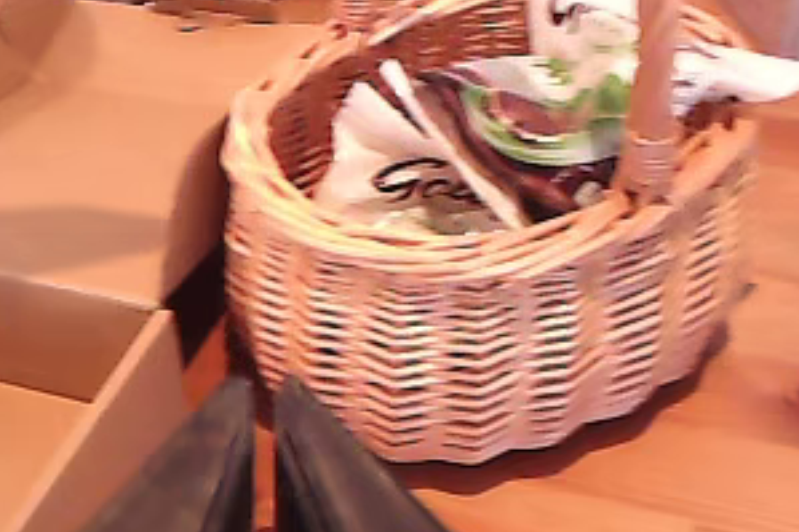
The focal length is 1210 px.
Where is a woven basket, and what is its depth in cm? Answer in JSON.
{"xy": [466, 348], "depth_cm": 43.1}
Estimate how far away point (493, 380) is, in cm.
43.9
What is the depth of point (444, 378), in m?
0.440
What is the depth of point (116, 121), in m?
0.602
